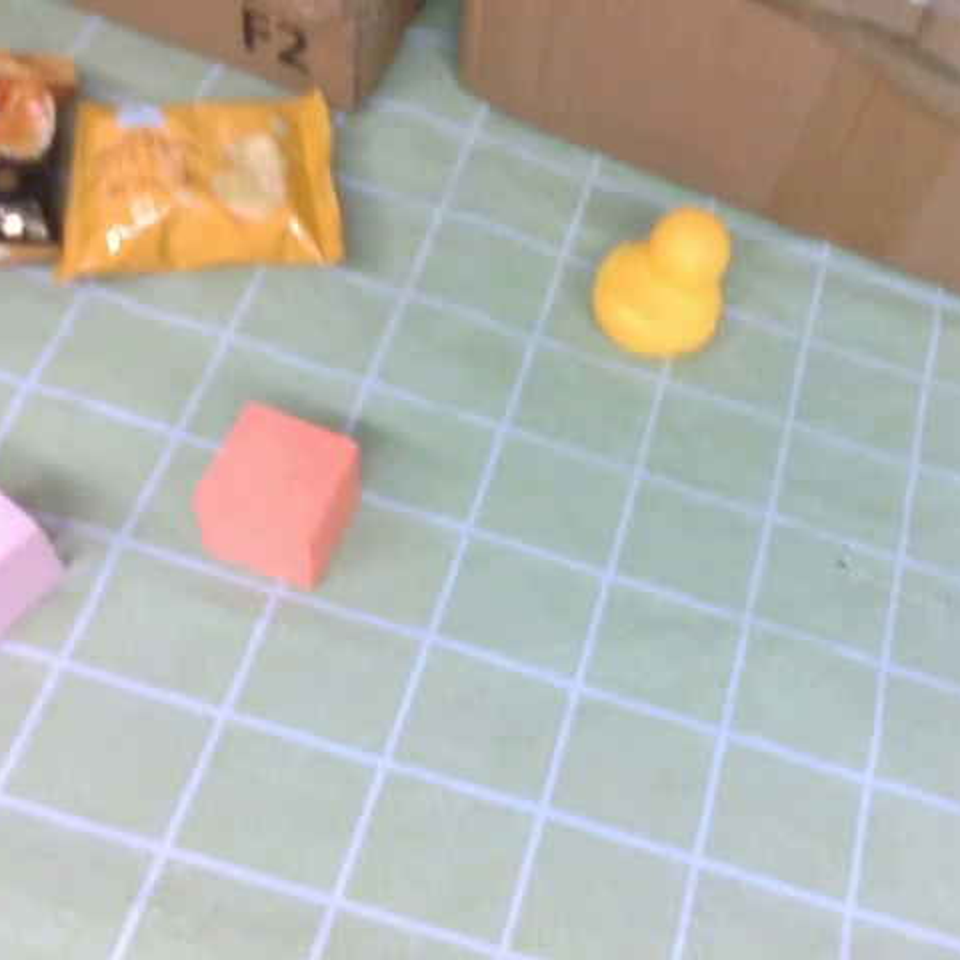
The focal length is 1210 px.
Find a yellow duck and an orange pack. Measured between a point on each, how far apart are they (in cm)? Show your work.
Yellow duck: pixel (663, 283), depth ≈ 42.1 cm
Orange pack: pixel (201, 187), depth ≈ 40.0 cm
Gap in the image plane ≈ 15.4 cm
Depth gap = 42.1 - 40.0 = 2.1 cm
Total distance = √(gap in the image plane² + depth gap²) = √(15.4² + 2.1²) = 15.5 cm
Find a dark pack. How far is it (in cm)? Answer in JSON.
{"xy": [17, 151], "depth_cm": 40.1}
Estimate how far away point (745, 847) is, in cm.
36.4
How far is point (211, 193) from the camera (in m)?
0.40
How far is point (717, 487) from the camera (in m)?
0.42
